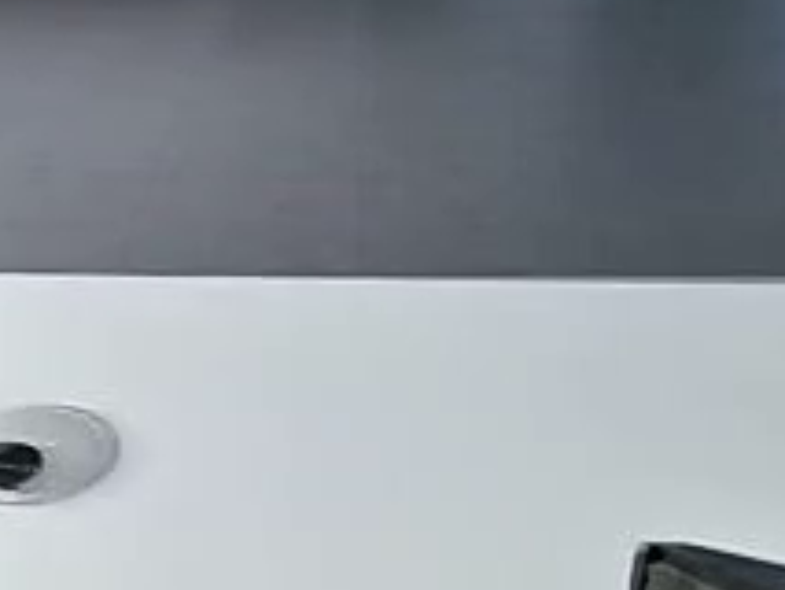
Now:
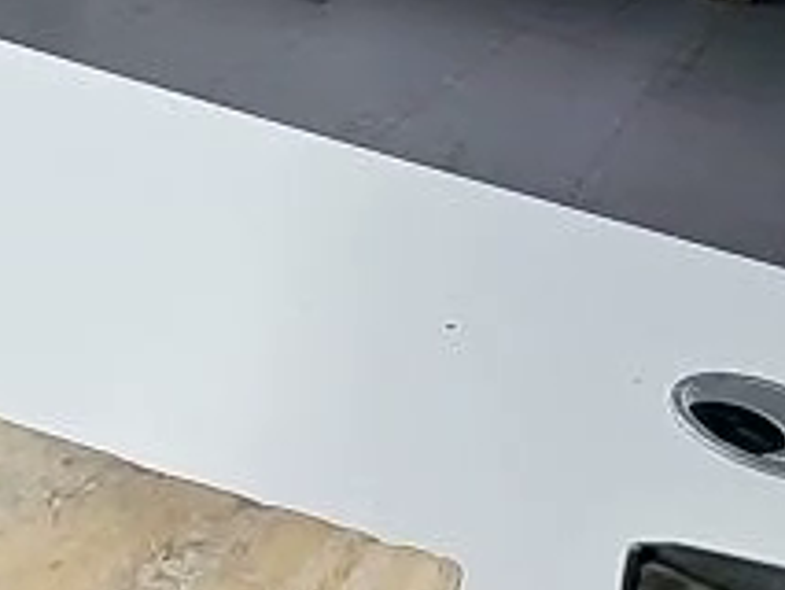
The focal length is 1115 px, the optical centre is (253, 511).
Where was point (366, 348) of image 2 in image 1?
out of view
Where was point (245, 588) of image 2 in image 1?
out of view
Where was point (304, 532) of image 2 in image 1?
out of view
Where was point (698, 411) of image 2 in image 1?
out of view
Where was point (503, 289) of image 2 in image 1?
out of view
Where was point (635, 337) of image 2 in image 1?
out of view
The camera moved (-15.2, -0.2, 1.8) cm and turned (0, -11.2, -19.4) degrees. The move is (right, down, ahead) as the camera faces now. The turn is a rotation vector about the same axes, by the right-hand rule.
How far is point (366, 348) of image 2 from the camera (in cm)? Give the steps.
Same point in image 1: out of view, so can't triangulate
Depth by eye: about 36.1 cm
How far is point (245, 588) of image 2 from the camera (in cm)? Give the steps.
Same point in image 1: out of view, so can't triangulate
Depth by eye: about 22.3 cm
